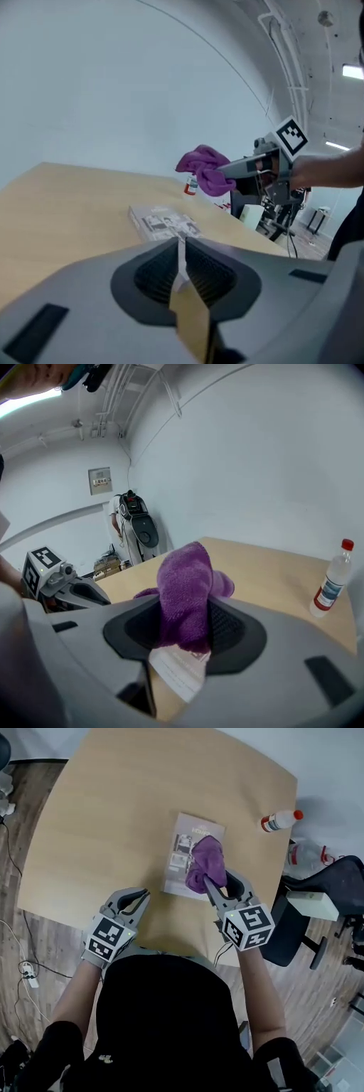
**At what distance from the camera does point column 190, row 135 appear?
(A) 100.5 cm
(B) 50.7 cm**
A

**what depth is the white wall located at column 125, row 79 at
(A) 59.0 cm
(B) 16.9 cm
(C) 9.0 cm
(D) 31.5 cm**
A

**Find the real distance, not the image one, between the white wall located at column 125, row 79 and point column 246, row 209.
(A) 80.4 cm
(B) 196.4 cm
(C) 51.4 cm
(D) 125.6 cm**
D

**Report the depth value at point column 246, row 209.
(A) 80.6 cm
(B) 169.2 cm
(C) 355.3 cm**
A

**Give me the range from the camera to point column 268, row 125.
(A) 75.4 cm
(B) 163.4 cm**
B

**what is distance between point column 255, row 105 and point column 237, row 240
(A) 174.9 cm
(B) 52.3 cm
(C) 95.6 cm
(D) 28.6 cm**
A

**Which one is farther, camera-wise: point column 255, row 105 or point column 137, row 108?
(A) point column 255, row 105
(B) point column 137, row 108**
A

**Who's closer to the camera, point column 237, row 240 or point column 81, row 252?
(A) point column 237, row 240
(B) point column 81, row 252**
B

